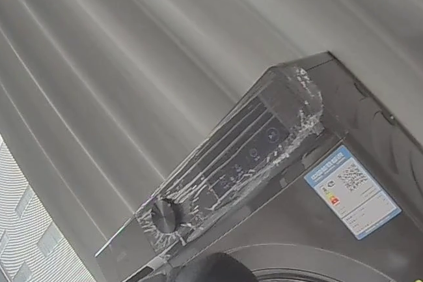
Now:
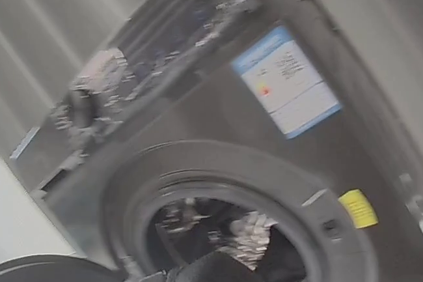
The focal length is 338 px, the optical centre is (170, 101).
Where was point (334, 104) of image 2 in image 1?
[395, 208]
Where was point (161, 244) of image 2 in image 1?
out of view
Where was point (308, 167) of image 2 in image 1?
[376, 263]
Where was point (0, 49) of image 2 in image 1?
[72, 142]
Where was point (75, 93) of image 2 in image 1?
[159, 201]
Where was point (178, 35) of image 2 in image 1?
[254, 155]
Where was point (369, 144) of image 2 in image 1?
out of view
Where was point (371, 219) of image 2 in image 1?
out of view
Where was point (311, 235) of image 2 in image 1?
out of view
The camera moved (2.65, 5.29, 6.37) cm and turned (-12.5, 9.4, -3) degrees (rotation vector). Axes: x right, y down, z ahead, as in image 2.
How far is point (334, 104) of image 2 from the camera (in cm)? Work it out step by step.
In image 1: (395, 208)
Lens distortion: too large to triangulate
Depth by eye ≈ 33.5 cm
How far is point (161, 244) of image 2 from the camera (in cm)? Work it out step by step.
In image 1: out of view, so can't triangulate
Depth by eye ≈ 60.5 cm
